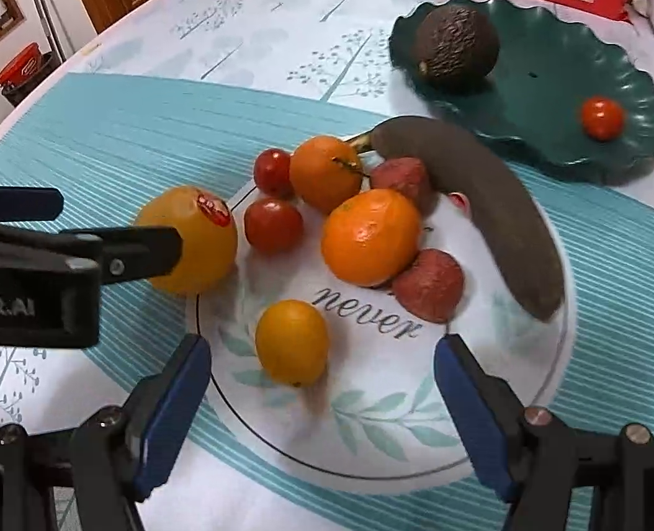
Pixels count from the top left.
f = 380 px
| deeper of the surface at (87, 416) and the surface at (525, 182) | the surface at (525, 182) |
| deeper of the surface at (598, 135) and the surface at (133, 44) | the surface at (133, 44) |
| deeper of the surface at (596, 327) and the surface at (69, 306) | the surface at (596, 327) |
